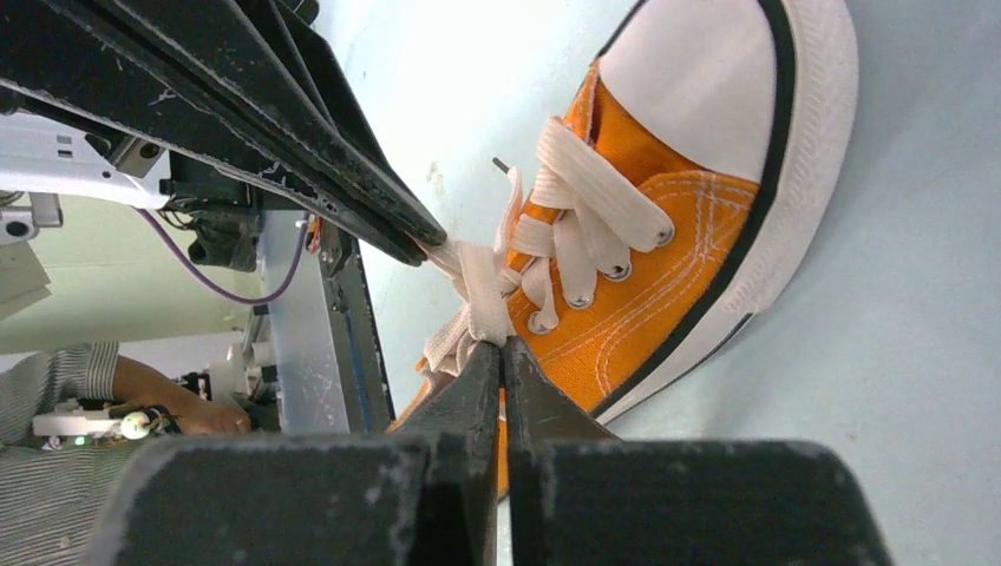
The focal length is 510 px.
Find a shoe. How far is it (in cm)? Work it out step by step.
Position in the image: (648, 250)
Endpoints: (539, 143), (748, 318)
Apparent size = √((748 − 539)² + (318 − 143)²) = 273 px
Real size ≈ 7.9 cm
Distance from the camera = focal length × real size / apparent size = 510 × 7.9 / 273 = 14.8 cm
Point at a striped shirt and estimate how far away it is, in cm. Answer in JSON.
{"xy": [57, 482], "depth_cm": 75.7}
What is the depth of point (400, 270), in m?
0.397
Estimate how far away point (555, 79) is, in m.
0.230
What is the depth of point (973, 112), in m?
0.113
